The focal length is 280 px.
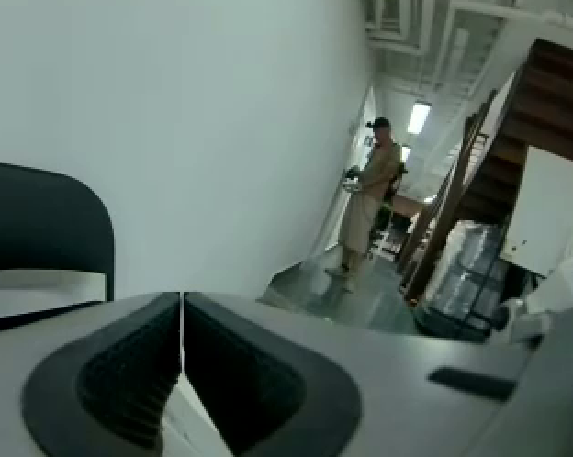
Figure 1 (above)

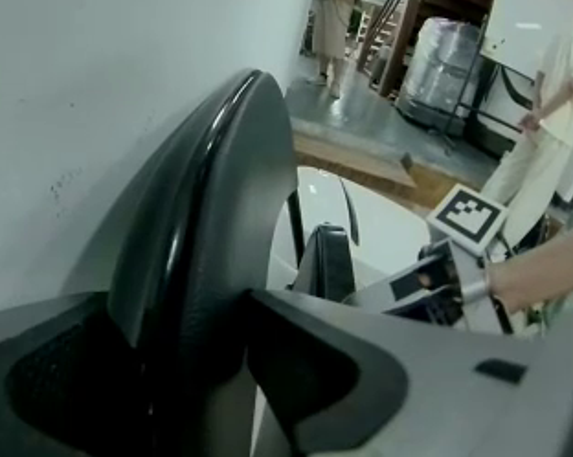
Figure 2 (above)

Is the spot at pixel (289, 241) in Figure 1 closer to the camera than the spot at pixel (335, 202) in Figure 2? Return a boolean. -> false
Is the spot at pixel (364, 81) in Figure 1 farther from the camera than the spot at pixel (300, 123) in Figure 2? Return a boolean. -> true
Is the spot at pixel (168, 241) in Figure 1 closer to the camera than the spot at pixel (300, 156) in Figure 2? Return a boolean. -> true
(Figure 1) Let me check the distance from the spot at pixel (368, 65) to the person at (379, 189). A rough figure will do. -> around 1.3 m
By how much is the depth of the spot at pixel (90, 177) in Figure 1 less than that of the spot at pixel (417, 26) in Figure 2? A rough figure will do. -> 2.4 m
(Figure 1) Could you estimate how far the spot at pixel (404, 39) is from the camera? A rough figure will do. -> around 2.1 m
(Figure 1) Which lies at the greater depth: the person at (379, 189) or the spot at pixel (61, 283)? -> the person at (379, 189)
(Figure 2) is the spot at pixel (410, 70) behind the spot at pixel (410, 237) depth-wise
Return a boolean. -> true
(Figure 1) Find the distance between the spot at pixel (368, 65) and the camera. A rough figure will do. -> around 2.6 m
